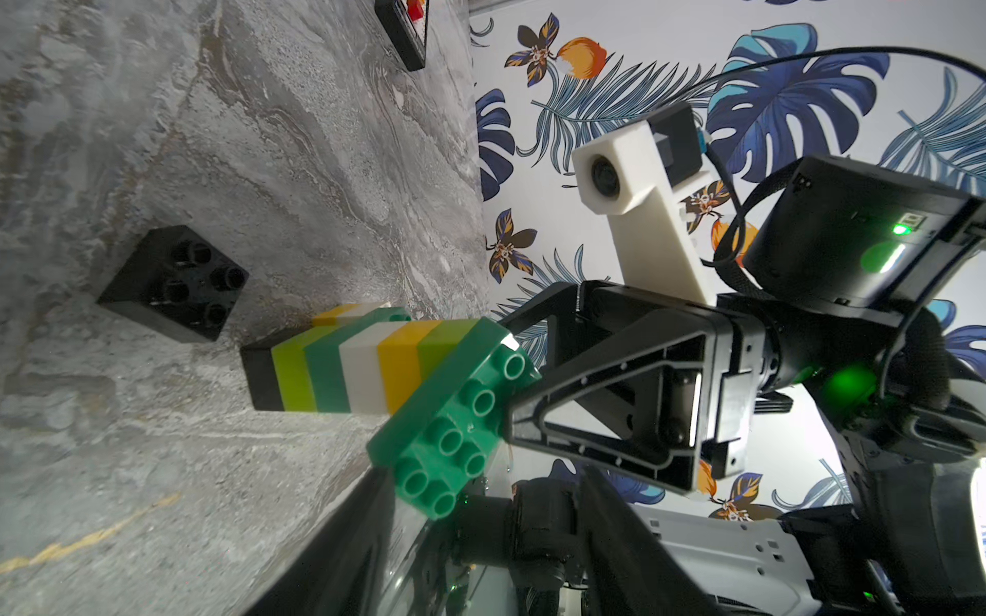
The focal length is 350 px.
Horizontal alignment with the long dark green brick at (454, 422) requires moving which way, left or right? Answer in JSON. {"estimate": "left"}
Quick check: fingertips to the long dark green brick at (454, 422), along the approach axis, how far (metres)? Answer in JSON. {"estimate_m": 0.024}
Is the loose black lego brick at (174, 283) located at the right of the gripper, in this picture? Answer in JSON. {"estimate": false}
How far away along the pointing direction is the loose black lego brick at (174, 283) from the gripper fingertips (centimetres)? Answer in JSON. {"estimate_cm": 5.1}
